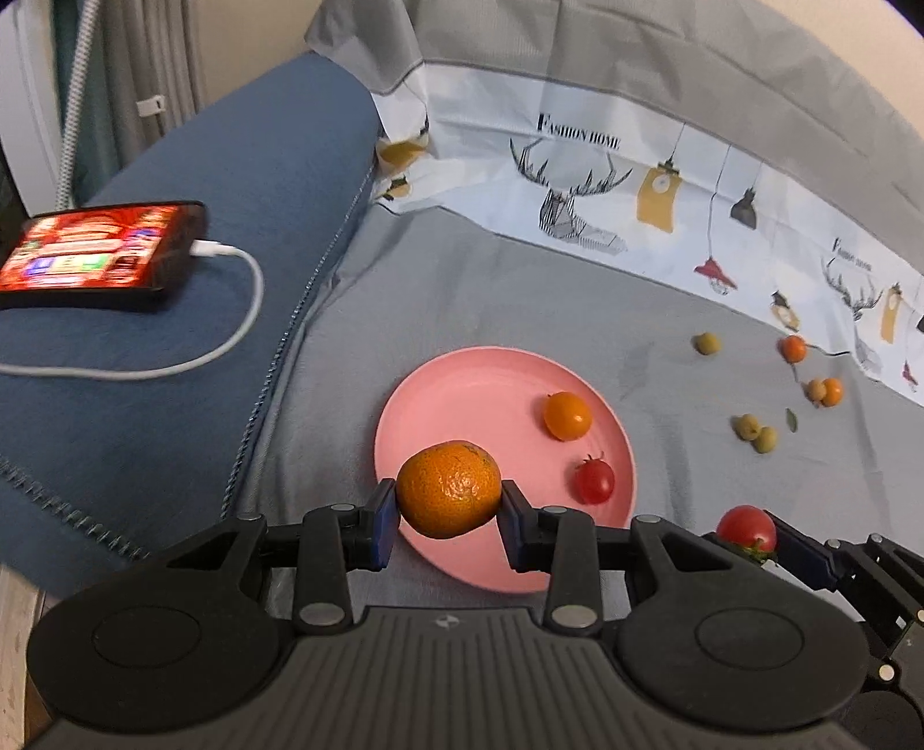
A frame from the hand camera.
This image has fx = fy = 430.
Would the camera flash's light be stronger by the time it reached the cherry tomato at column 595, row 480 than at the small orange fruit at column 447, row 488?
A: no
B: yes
A: no
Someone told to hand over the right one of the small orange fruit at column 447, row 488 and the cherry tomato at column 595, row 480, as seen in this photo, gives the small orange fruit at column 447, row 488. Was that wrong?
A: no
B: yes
B: yes
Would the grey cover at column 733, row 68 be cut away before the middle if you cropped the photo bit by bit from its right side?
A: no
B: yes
B: yes
